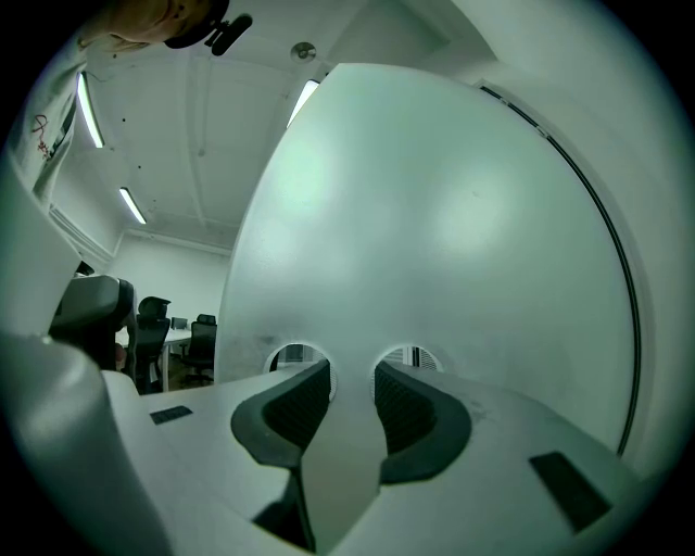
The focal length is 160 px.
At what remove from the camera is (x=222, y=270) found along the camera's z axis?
3.688 m

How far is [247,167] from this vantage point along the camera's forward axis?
2.344 metres

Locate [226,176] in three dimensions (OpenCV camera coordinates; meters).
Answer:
(-2.362, -1.963, 2.419)

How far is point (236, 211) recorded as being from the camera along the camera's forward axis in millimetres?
3271

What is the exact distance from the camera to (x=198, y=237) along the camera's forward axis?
3.379 metres

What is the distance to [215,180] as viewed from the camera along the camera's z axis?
2434mm

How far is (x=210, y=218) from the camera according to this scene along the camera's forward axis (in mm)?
3289

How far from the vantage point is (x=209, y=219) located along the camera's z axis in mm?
3284

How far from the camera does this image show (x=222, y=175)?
2377mm

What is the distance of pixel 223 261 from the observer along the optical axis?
12.505 feet
